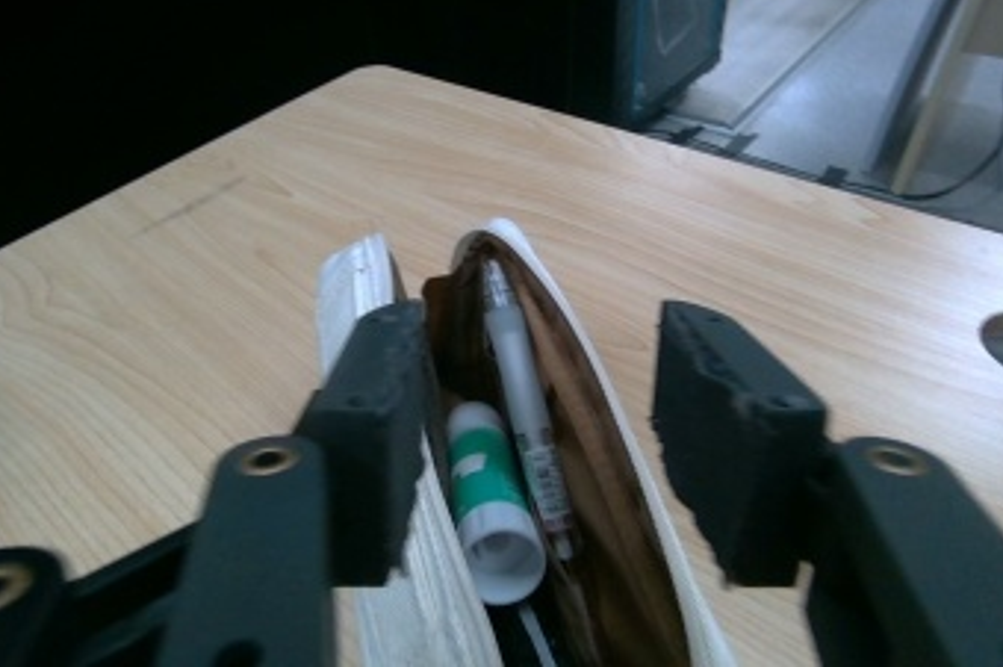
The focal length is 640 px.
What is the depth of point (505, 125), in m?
0.50
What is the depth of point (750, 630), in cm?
21.6
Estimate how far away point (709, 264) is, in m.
0.36
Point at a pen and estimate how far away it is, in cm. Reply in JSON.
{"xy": [505, 317], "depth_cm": 19.7}
